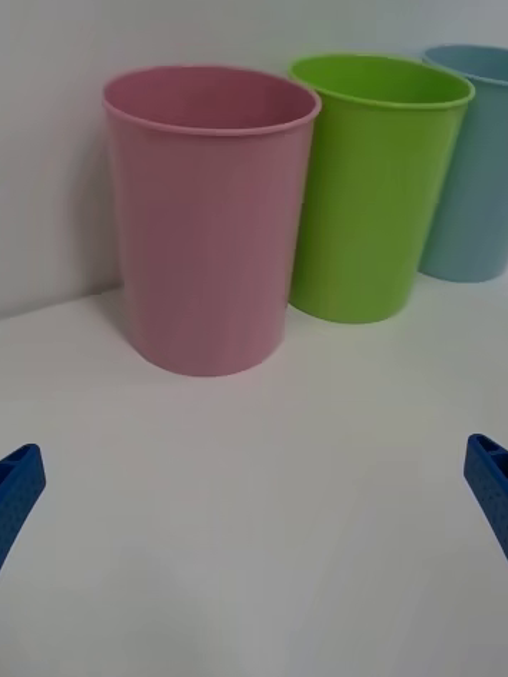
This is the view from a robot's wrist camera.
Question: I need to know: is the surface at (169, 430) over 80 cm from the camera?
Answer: nope

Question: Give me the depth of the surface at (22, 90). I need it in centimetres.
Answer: The depth is 43.2 cm.

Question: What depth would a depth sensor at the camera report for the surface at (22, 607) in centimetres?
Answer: The depth is 33.2 cm.

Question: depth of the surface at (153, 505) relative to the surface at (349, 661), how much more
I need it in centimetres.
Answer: Roughly 7.6 cm.

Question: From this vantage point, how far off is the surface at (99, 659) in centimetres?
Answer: The camera is 31.1 cm from the surface at (99, 659).

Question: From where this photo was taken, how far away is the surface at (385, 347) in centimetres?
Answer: Maybe 53.4 cm.

